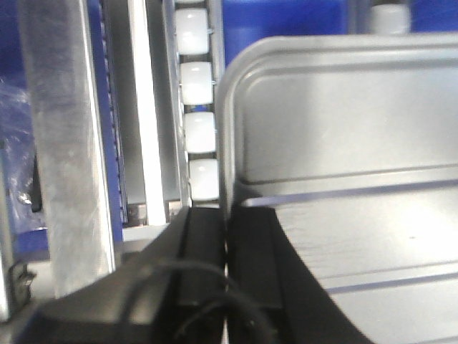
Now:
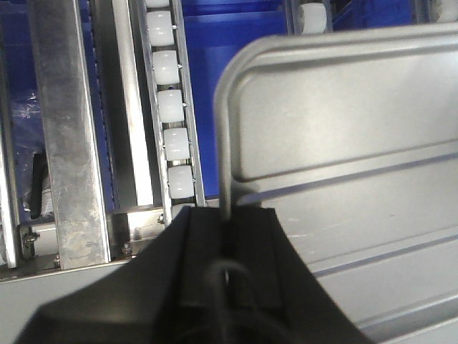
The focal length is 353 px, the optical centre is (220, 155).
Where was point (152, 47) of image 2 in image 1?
[180, 56]
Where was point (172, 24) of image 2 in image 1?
[208, 26]
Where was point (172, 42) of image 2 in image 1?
[206, 51]
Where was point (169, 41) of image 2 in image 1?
[202, 50]
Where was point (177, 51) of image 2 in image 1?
[212, 63]
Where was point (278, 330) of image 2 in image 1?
on the gripper
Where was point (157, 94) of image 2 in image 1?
[184, 120]
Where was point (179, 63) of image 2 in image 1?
[213, 80]
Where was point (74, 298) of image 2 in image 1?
on the gripper
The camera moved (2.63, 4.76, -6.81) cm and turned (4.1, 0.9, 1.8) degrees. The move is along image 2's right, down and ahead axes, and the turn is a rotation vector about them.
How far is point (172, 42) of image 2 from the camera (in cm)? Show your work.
Match in image 1: (206, 51)
Lens distortion: small
Without the rotation = (206, 51) rotated by (-4.1, -0.9, -1.8) degrees = (198, 78)
Disparity in y = 78 - 42 = 36 px
Pixels from centre = 78 - 155 = -77 px
Depth = (focal length * move down - pixels from centre * move ahead) / disparity = (353 * 4.76 - (-77) * (-6.81)) / 36 = (1680.28 - 524.37) / 36 = 1155.91 / 36 = 32.1 cm
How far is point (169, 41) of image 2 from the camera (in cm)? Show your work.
Match in image 1: (202, 50)
Lens distortion: small
Without the rotation = (202, 50) rotated by (-4.1, -0.9, -1.8) degrees = (194, 78)
Disparity in y = 78 - 41 = 37 px
Pixels from centre = 78 - 155 = -77 px
Depth = (focal length * move down - pixels from centre * move ahead) / disparity = (353 * 4.76 - (-77) * (-6.81)) / 37 = (1680.28 - 524.37) / 37 = 1155.91 / 37 = 31.2 cm
